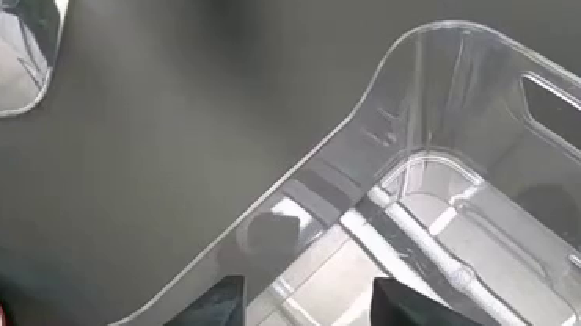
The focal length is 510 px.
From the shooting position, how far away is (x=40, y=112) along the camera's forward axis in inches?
15.47

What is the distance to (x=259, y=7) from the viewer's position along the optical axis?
394 mm

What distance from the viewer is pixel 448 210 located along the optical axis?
303 mm

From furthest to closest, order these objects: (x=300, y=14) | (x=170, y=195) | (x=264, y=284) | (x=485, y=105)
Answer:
(x=300, y=14)
(x=170, y=195)
(x=264, y=284)
(x=485, y=105)

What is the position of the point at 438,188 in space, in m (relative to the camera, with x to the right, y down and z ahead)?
(0.088, 0.016, 0.310)

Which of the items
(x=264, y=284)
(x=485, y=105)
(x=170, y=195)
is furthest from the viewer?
(x=170, y=195)

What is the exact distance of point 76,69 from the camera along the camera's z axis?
1.323ft

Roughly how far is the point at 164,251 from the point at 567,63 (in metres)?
0.282

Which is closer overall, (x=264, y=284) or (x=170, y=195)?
(x=264, y=284)

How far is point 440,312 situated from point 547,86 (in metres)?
0.171

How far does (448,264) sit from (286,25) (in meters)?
0.205

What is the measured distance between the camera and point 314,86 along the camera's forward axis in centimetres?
35.6

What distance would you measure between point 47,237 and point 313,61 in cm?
22.4

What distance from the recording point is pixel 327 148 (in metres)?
0.248

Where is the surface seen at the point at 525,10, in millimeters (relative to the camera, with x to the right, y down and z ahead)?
(154, -100, 353)

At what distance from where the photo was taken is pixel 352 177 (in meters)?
0.322

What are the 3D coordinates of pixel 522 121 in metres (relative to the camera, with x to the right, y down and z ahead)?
(0.111, -0.019, 0.252)

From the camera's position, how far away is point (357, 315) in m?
0.287

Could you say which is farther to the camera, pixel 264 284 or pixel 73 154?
pixel 73 154

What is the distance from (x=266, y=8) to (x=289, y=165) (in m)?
0.133

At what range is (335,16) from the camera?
0.378 m

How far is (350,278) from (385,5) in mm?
197

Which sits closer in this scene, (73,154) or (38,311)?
(38,311)
